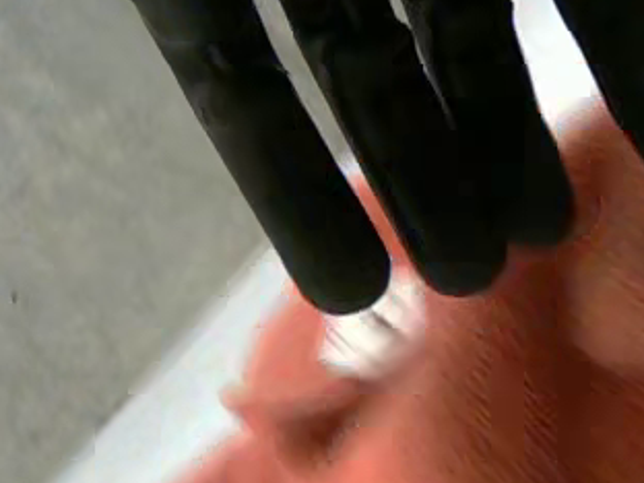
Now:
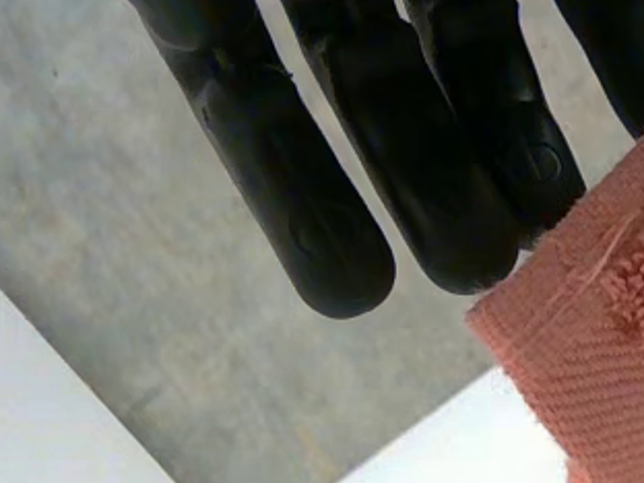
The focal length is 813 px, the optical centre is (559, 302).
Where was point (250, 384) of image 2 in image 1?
out of view
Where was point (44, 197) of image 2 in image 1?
out of view
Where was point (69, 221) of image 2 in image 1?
out of view
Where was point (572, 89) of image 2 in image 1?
[23, 197]
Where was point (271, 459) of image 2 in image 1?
out of view
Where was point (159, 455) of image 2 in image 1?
out of view
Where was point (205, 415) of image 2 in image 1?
out of view
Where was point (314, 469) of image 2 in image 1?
out of view
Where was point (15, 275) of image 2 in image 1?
out of view
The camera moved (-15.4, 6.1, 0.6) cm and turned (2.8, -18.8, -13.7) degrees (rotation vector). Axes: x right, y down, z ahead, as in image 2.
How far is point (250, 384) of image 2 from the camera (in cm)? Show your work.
Match in image 1: out of view, so can't triangulate
Estimated depth ≈ 60.7 cm
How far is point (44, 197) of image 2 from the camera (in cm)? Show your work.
Match in image 1: out of view, so can't triangulate
Estimated depth ≈ 55.7 cm
